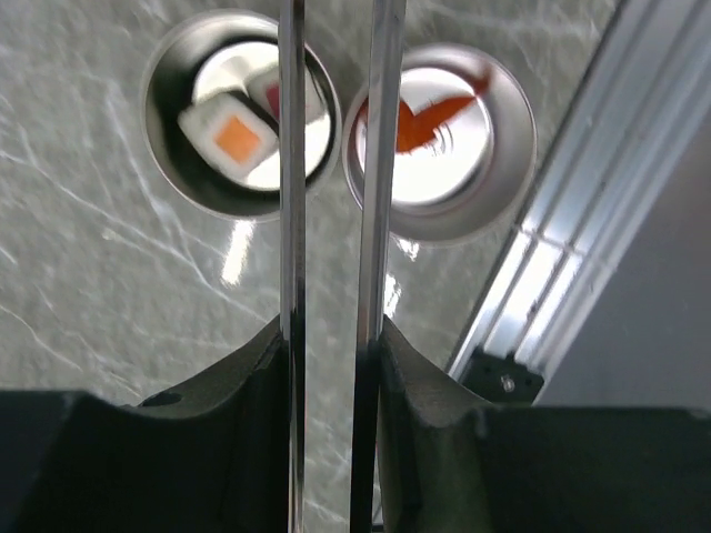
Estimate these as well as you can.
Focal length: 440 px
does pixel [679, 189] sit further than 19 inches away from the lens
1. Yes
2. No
2
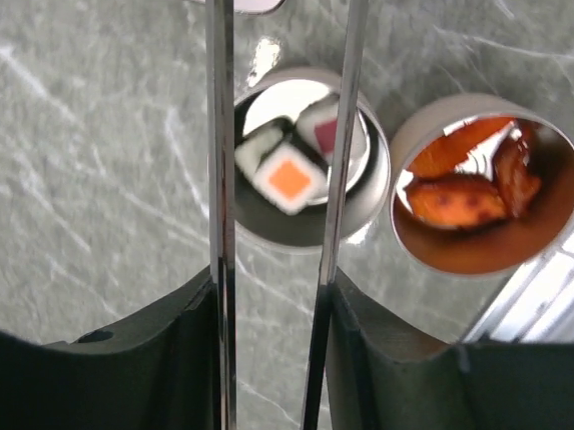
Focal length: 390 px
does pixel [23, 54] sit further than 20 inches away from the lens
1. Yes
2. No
2
